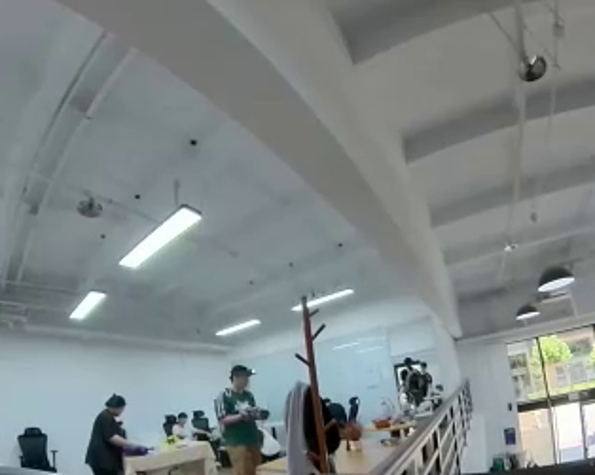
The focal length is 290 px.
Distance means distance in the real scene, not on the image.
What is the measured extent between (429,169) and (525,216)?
2153 millimetres

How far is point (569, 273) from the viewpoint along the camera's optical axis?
2726 millimetres

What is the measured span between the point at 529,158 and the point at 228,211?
388.0 cm

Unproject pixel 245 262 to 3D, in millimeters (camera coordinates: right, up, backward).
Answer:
(-881, -394, -4843)

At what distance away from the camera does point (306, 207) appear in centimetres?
383.5

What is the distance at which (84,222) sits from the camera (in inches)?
127.07

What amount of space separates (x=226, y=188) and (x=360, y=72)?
1.806m

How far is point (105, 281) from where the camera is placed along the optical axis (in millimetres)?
4440

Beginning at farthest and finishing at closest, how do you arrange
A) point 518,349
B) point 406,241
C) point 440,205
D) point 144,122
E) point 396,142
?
point 518,349
point 440,205
point 396,142
point 144,122
point 406,241

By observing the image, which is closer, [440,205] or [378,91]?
[378,91]

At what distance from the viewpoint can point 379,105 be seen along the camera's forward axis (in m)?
2.698

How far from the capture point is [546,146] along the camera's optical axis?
2967 millimetres

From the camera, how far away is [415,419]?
8.557 ft

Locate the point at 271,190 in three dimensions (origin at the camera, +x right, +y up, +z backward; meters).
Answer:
(-0.299, 0.560, -3.481)

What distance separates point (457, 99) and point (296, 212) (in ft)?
7.469

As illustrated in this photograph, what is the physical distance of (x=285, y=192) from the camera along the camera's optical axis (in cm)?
353.2

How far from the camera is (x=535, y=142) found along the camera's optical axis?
2.928m

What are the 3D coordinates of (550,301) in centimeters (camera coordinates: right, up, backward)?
(543.8, -98.8, -478.6)

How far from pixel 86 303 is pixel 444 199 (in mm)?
5202

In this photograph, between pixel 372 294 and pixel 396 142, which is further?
pixel 372 294

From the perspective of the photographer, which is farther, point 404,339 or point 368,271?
point 368,271

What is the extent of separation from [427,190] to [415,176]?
0.362m

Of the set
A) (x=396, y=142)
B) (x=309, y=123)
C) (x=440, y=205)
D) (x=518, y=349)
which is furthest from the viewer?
(x=518, y=349)
